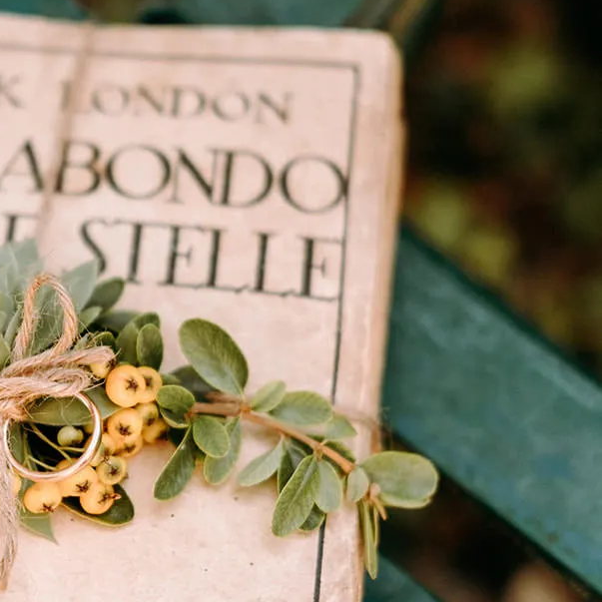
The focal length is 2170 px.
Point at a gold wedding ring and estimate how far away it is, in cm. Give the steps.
Pixel: (66, 468)
Edges: (18, 473), (101, 428)
Apparent span = √((101 − 18)² + (473 − 428)²) = 94 px
Real span ≈ 1.8 cm
Distance = focal length × real span ÷ apparent span = 2170 × 1.8 ÷ 94 = 41.6 cm
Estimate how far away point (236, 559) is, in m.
0.42
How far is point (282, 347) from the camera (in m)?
0.43
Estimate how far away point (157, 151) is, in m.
0.46
